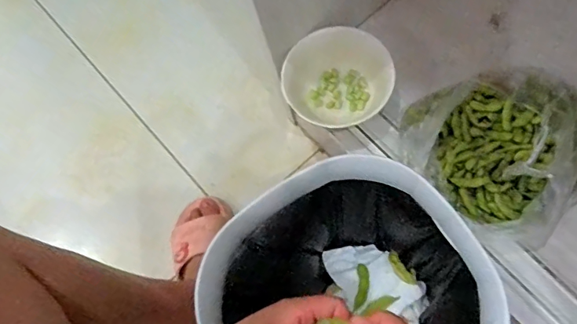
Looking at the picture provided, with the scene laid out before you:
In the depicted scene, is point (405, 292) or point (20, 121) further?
point (20, 121)

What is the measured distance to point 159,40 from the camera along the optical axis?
0.972m

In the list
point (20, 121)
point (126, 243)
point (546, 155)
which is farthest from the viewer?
point (20, 121)

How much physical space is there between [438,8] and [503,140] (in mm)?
268

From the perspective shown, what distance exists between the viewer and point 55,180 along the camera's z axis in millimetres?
885

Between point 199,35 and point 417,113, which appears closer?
point 417,113

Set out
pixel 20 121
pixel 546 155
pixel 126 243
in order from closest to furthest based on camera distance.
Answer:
pixel 546 155 → pixel 126 243 → pixel 20 121

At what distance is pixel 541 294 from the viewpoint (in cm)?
55.8

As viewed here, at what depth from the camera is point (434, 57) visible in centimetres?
72.3

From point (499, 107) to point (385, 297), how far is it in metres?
0.300

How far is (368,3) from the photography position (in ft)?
2.349

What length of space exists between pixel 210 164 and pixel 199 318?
427 millimetres

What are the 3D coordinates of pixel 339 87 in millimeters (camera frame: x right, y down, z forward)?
(76, -109, 687)

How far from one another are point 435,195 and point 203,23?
0.653 metres

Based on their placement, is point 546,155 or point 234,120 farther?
point 234,120

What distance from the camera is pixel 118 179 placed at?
0.872 meters

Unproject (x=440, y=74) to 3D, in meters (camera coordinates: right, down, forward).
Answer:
(0.238, -0.135, 0.711)

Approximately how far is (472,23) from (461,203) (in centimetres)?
30.6

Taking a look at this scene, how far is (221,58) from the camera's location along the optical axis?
90.8cm

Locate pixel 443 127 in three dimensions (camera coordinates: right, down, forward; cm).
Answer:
(21.4, -4.7, 62.3)

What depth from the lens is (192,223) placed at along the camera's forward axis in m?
0.763

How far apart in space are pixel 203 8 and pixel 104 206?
1.400 feet

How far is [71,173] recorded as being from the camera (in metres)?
0.889
